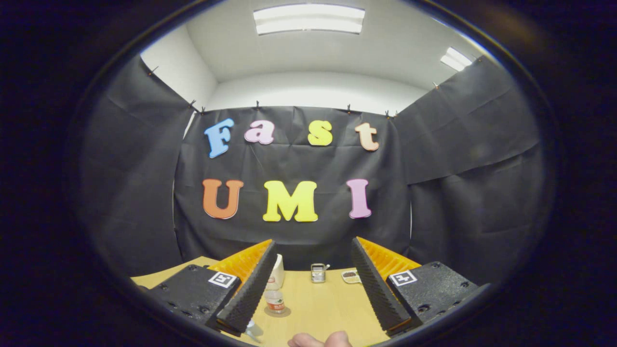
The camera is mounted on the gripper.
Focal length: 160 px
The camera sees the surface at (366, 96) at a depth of 147 cm.
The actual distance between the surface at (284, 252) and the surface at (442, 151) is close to 128 cm.
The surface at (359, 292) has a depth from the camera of 50 cm.
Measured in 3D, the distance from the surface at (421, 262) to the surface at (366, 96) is 188 cm.
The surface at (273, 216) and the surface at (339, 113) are 109 cm apart.
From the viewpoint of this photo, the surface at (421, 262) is 77 cm away.
